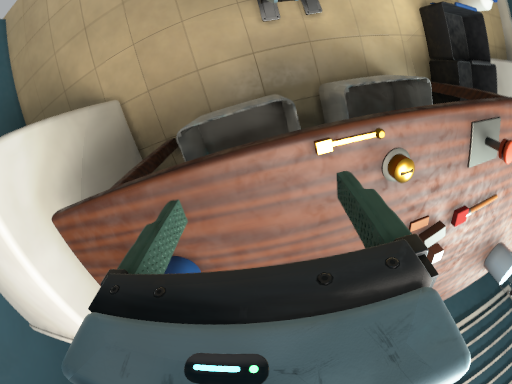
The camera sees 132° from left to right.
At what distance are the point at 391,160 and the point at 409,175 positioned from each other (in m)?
0.043

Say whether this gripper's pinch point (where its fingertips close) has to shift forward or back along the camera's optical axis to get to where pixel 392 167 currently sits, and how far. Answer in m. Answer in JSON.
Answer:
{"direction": "forward", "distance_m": 0.187}

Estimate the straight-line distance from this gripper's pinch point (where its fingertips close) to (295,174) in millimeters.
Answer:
227

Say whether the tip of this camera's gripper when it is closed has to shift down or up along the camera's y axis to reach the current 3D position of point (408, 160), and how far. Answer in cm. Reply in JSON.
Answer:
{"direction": "up", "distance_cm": 5.9}

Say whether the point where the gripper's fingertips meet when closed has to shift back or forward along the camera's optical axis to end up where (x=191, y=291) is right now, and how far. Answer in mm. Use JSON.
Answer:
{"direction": "back", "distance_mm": 92}

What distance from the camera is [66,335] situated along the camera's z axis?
58.0 centimetres

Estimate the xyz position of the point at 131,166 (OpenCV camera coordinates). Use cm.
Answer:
(-67.7, -13.9, 107.5)

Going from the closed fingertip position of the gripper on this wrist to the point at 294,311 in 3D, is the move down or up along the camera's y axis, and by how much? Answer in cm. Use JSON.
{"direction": "down", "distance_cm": 2.5}

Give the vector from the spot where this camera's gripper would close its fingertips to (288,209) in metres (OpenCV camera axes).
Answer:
(0.058, 0.027, 0.246)

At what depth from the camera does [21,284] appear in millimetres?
419

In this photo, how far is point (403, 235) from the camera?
0.076m

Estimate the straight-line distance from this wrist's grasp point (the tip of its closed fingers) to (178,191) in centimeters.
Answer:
26.3

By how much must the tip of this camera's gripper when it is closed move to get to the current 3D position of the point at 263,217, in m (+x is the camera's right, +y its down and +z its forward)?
(0.013, 0.042, 0.253)

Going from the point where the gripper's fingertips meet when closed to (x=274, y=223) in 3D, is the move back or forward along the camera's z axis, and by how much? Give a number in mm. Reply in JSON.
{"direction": "forward", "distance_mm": 260}

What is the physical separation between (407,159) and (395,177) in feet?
0.128

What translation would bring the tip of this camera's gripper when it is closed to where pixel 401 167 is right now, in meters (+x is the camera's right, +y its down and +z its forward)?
(0.249, -0.047, 0.171)

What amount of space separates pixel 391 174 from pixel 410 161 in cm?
4.4

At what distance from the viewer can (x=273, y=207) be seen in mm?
396

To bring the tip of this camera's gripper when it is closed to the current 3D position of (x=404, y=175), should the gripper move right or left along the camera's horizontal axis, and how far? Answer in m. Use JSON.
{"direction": "right", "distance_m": 0.259}

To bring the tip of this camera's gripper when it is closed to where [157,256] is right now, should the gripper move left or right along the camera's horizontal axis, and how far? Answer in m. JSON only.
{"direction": "left", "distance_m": 0.056}
